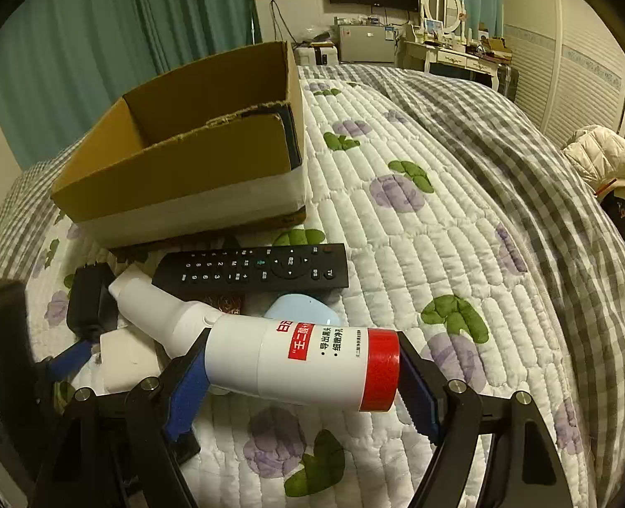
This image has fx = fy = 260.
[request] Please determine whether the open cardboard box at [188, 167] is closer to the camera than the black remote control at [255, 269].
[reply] Yes
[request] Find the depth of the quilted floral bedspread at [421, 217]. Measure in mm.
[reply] 189
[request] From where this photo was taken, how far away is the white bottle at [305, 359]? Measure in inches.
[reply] 3.4
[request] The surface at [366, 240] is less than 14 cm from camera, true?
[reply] No
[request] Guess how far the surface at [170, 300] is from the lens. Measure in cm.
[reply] 14.2
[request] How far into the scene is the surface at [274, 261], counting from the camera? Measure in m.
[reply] 0.176
